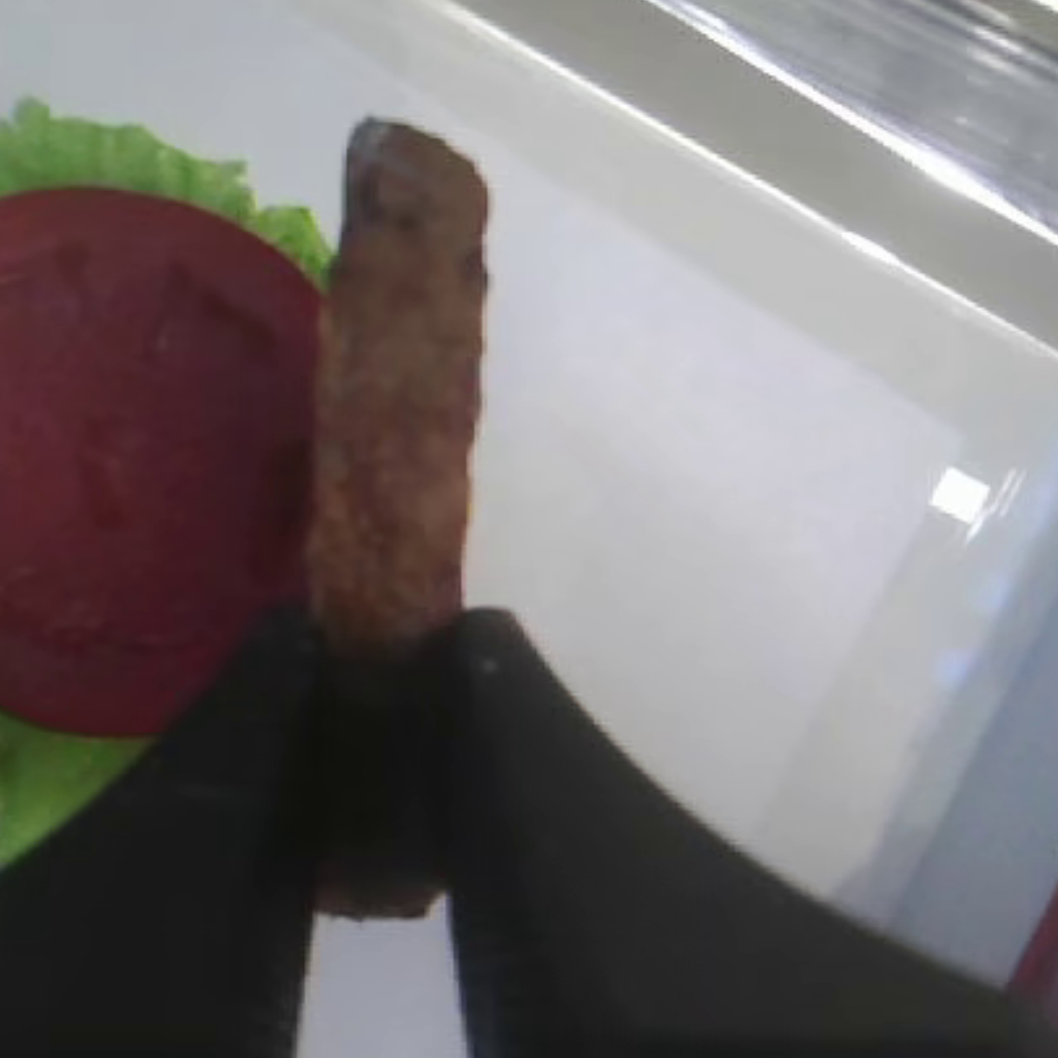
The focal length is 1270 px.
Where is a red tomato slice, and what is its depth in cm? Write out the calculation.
Location: (66, 418)
Endpoints: (52, 727), (75, 188)
Span in the image = √((75 − 52)² + (727 − 188)²) = 539 px
True span ≈ 8.4 cm
Depth = focal length × true span / span in the image = 1270 × 8.4 / 539 = 19.8 cm
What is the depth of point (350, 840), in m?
0.117
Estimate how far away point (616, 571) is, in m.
0.240
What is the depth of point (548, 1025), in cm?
6.0
